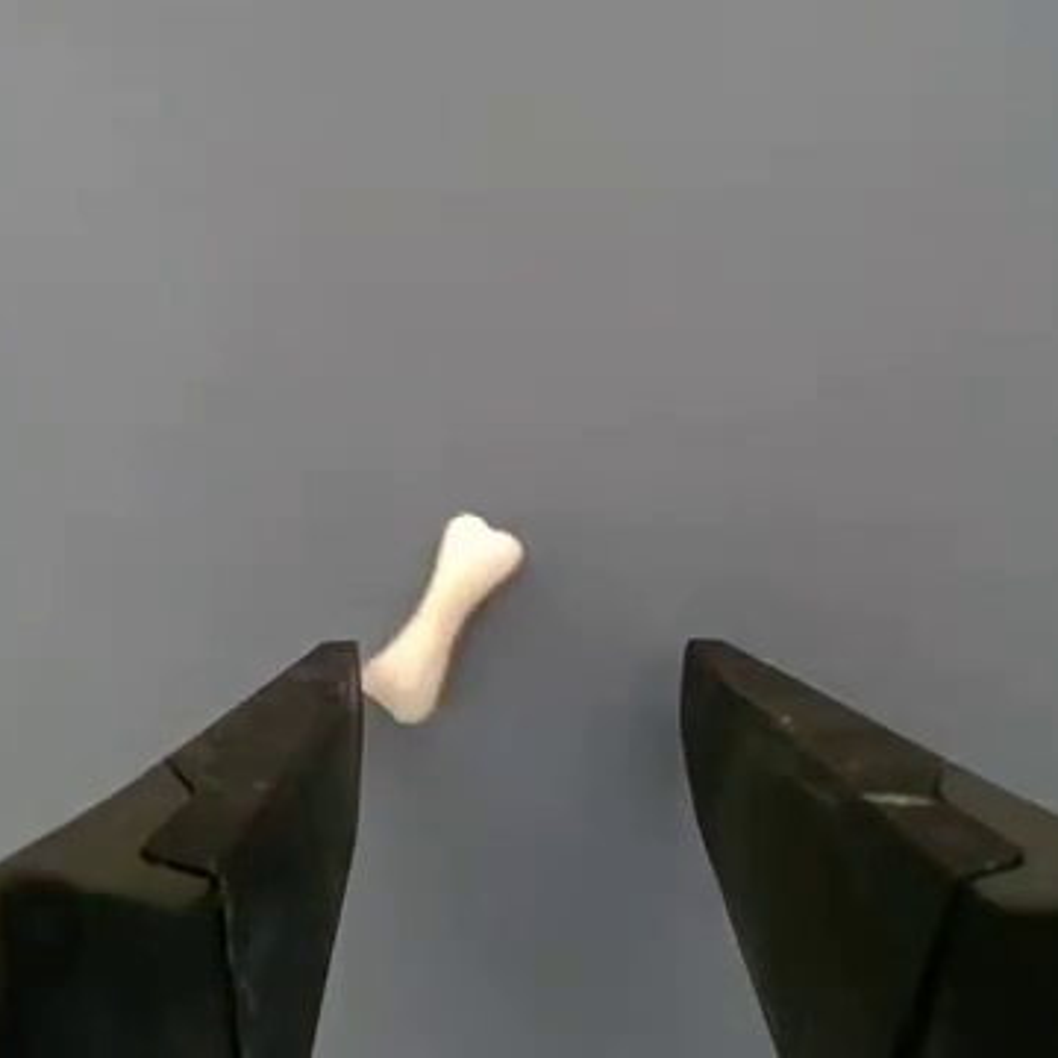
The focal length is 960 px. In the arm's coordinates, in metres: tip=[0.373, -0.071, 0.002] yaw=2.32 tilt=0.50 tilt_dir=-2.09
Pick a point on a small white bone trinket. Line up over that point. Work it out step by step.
Small white bone trinket: at (442, 621)
Where the gripper would land: (533, 681)
Offset right in the image ≈ -0.011 m
Offset up in the image ≈ 0.007 m
Image right, in the arm's axes = (cos(yaw), sin(yaw)) = (cos(2.32), sin(2.32)) = (-0.681, 0.732)
Image up, in the arm's axes = (-sin(yaw), cos(yaw)) = (-0.732, -0.681)
Move = offset right · image right + offset up · image up = -0.011 · (-0.681, 0.732) + 0.007 · (-0.732, -0.681) = (0.002, -0.013) m
Goal = tip + move = (0.373, -0.071) + (0.002, -0.013) = (0.375, -0.084) m
Length of the move = √(0.002² + (-0.013)²) = 0.013 m
Lined up before moving (within 0.02 m)? 0.013 < 0.02, so yes
